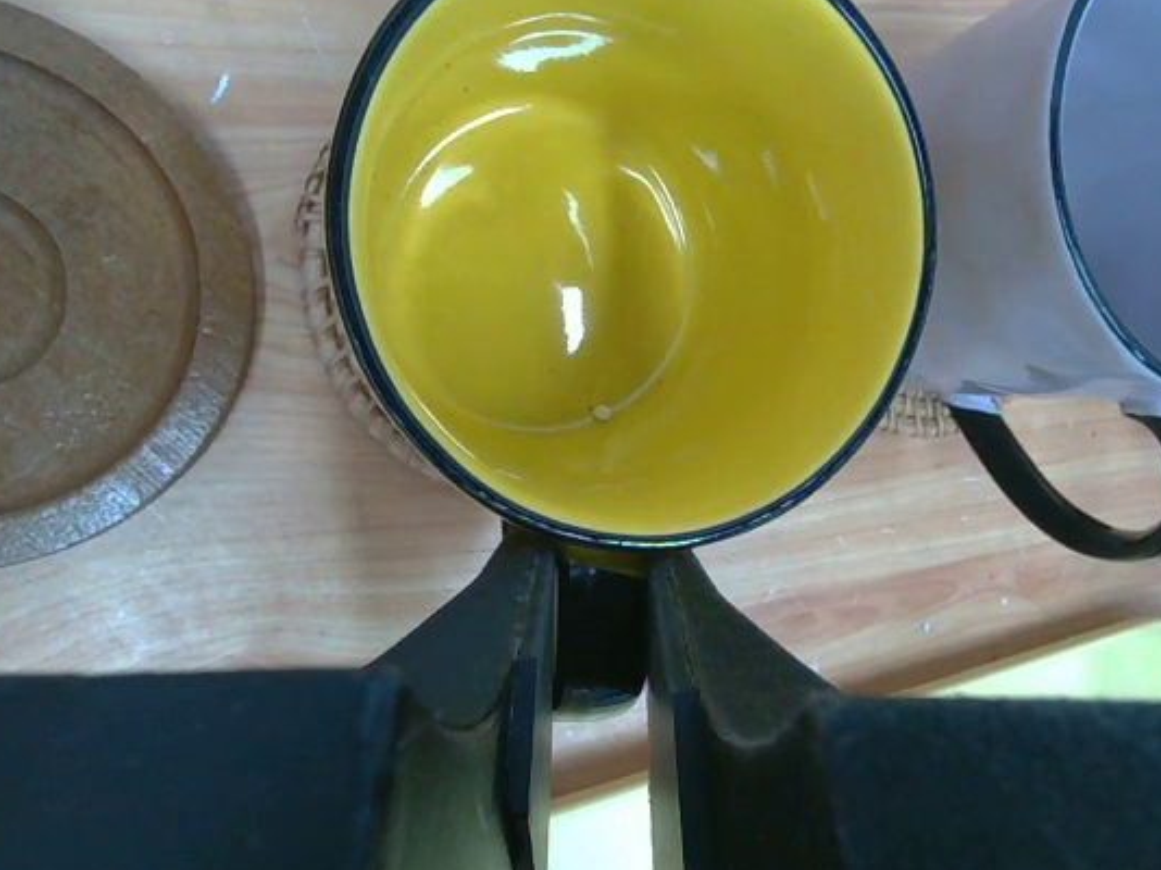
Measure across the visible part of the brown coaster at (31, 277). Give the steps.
True span: about 9.8 cm
Edges: (78, 35), (78, 540)
Span in the image = 540 - 35 = 505 px
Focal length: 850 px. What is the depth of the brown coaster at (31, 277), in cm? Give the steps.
Distance = focal length * true span / span in the image = 850 * 9.8 / 505 = 16.5 cm
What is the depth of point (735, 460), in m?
0.137
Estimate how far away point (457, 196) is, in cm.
15.0
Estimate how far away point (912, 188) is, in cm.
12.6
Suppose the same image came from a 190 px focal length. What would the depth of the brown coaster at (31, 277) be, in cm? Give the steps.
Distance = focal length * true span / span in the image = 190 * 9.8 / 505 = 3.7 cm
